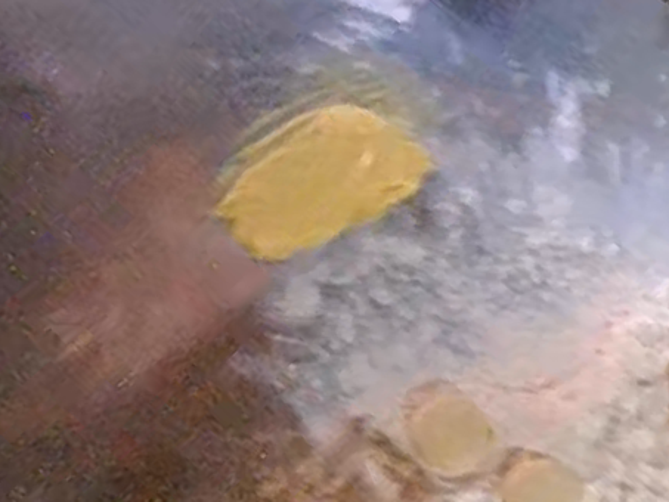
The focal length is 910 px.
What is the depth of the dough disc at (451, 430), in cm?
56.6
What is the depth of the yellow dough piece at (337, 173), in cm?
64.9
